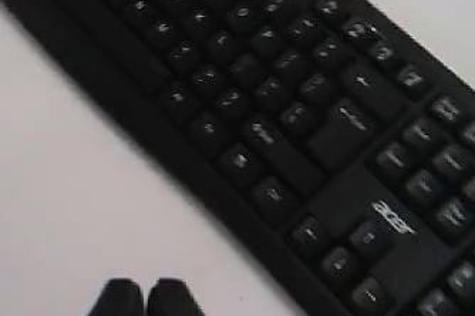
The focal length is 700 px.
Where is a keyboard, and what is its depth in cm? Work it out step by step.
Pixel: (428, 235)
Edge pixels: (205, 206), (393, 25)
Apparent size = sqrt((393 - 205)**2 + (206 - 25)**2) = 261 px
True size ~ 14.0 cm
Depth = focal length * true size / apparent size = 700 * 14.0 / 261 = 37.5 cm
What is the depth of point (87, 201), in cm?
38.1
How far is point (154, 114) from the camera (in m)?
0.376
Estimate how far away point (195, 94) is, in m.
0.376
